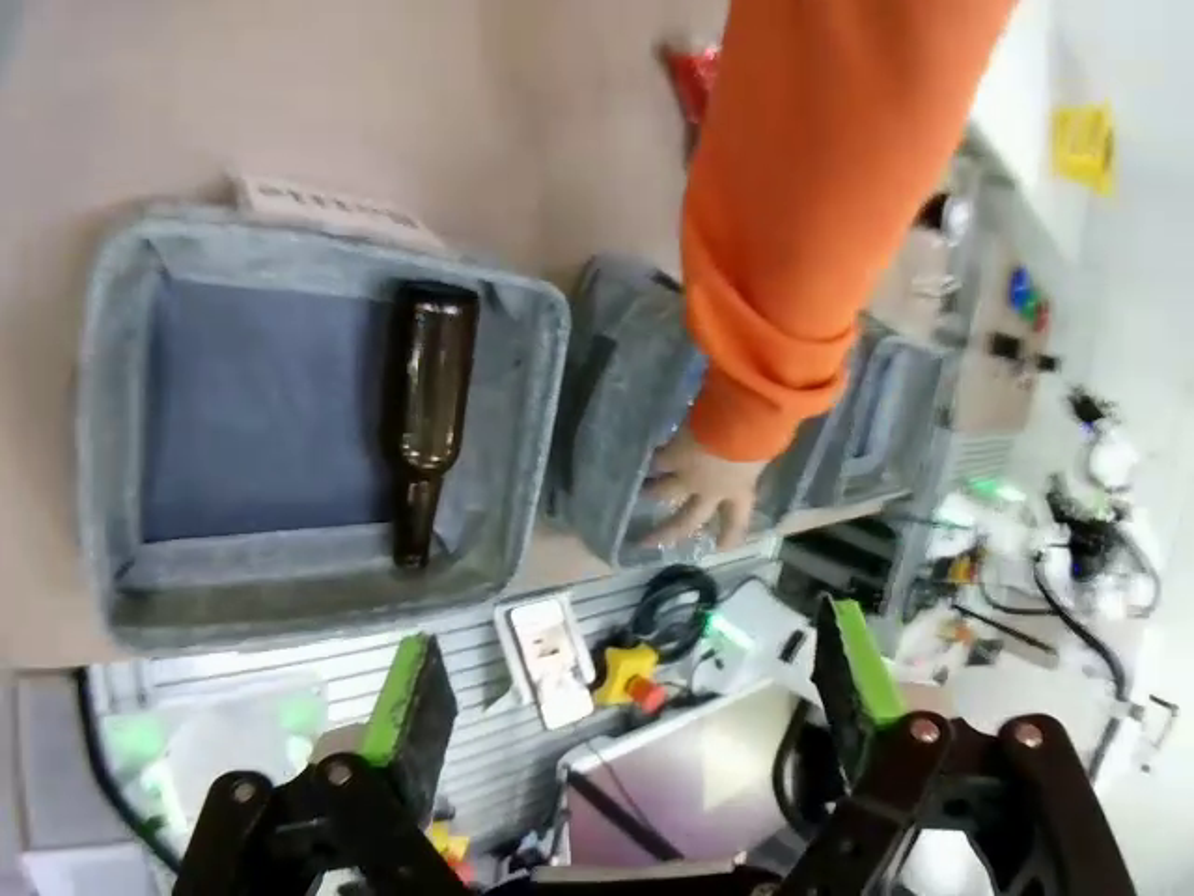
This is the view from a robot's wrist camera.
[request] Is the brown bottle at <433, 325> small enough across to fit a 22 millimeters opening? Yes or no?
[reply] No
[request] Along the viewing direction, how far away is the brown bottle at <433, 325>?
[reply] 389 millimeters
